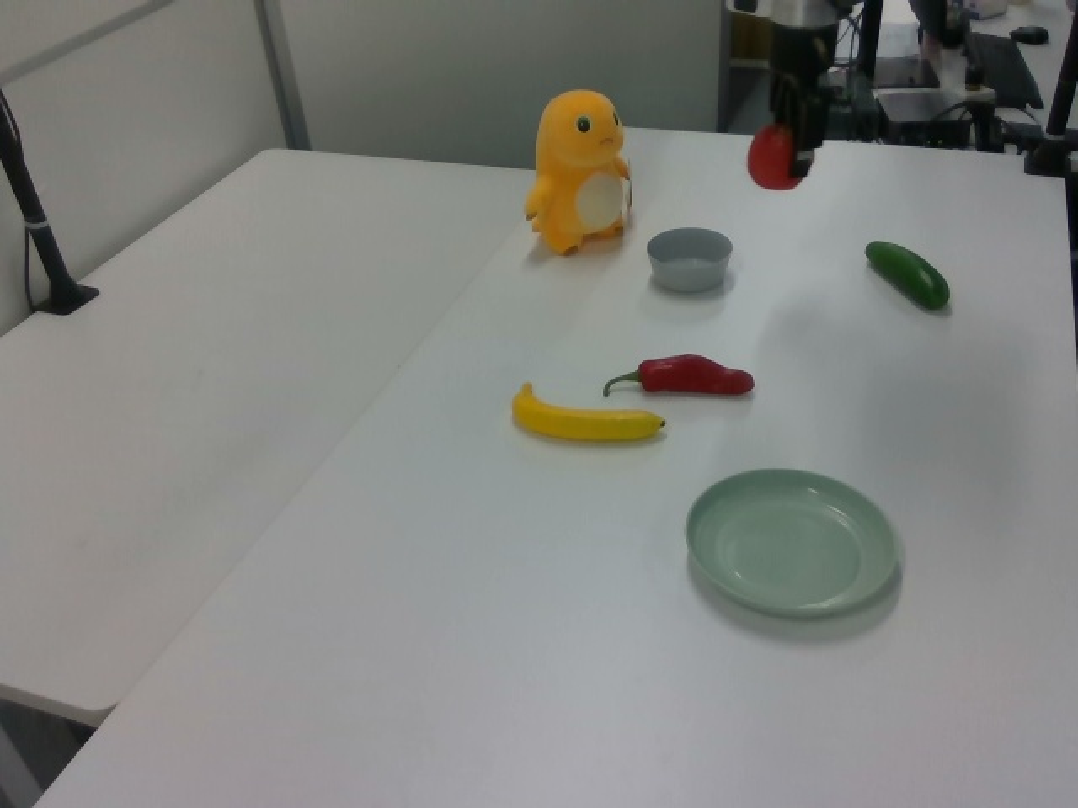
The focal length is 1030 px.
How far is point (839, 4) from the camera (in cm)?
101.0
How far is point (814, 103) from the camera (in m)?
1.148
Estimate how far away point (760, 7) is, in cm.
114.3
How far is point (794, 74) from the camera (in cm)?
115.8
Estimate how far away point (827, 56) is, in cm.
114.9
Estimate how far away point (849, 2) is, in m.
0.996
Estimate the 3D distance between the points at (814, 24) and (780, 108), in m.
0.136
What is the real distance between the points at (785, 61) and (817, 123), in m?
0.078
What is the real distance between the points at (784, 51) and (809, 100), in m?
0.061
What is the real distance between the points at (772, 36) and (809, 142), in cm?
12.6
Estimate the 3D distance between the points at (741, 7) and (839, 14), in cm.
10.9
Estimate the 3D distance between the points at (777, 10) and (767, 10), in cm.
1.4
